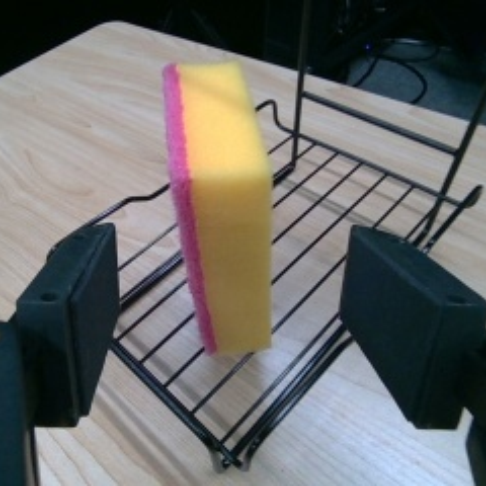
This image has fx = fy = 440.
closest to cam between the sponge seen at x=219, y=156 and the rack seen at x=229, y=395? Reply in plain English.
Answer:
The sponge is closest.
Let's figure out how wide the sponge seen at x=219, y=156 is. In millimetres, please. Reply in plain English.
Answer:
Best guess: 28 millimetres.
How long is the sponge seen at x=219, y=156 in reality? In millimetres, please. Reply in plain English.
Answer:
It's 121 millimetres long.
